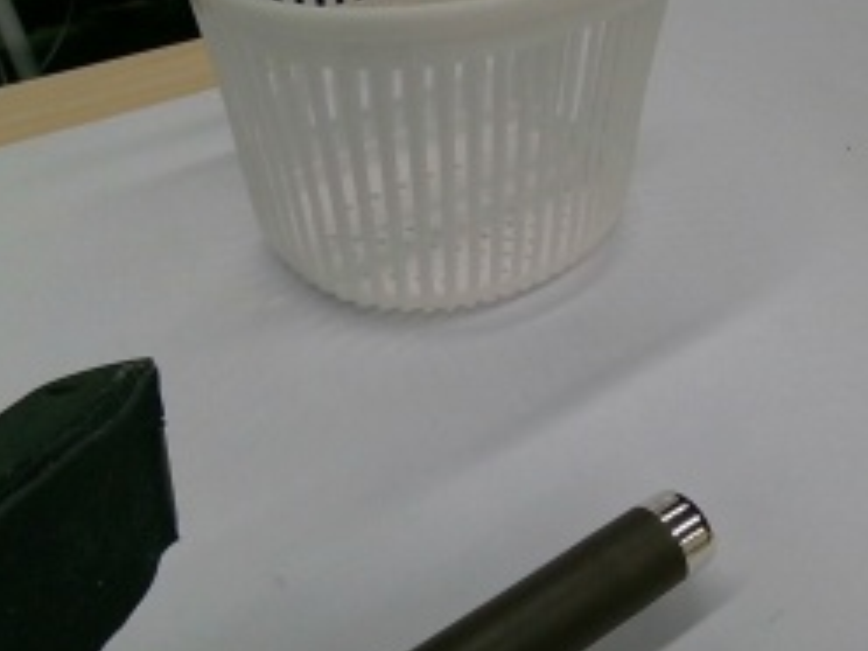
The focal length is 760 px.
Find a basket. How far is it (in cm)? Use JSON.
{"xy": [432, 82], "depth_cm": 16.7}
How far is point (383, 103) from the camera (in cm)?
17.0
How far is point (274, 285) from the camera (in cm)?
23.4
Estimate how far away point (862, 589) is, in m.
0.170
